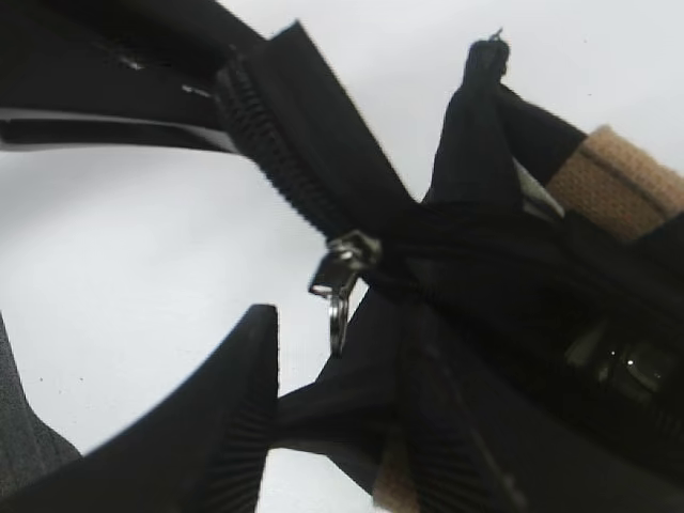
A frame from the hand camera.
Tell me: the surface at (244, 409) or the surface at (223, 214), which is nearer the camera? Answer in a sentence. Looking at the surface at (244, 409) and the surface at (223, 214), the camera sits closer to the surface at (244, 409).
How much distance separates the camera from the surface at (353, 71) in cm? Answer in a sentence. The surface at (353, 71) lies at roughly 34.8 cm from the camera.
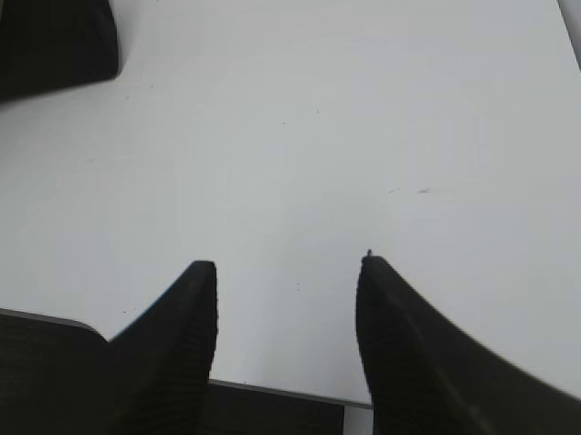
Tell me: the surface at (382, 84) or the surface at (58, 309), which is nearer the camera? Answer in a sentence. Looking at the surface at (382, 84) and the surface at (58, 309), the camera sits closer to the surface at (58, 309).
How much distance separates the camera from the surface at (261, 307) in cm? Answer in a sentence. The surface at (261, 307) lies at roughly 33.2 cm from the camera.
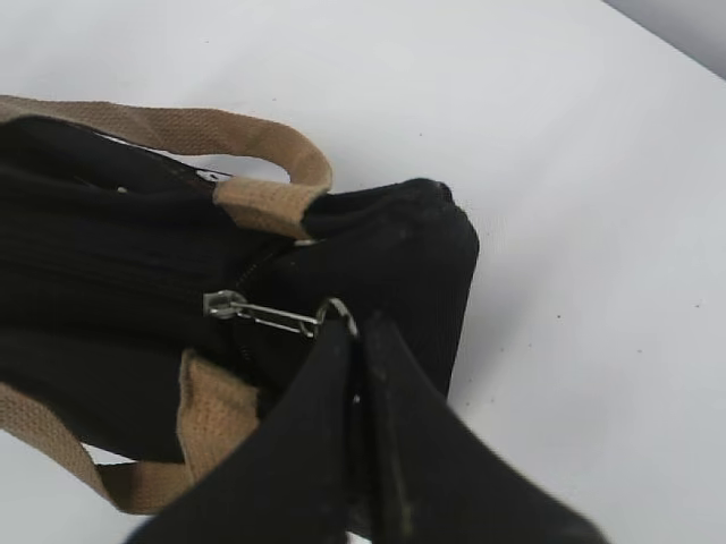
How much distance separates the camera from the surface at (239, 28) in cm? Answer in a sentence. The surface at (239, 28) lies at roughly 36.9 cm from the camera.
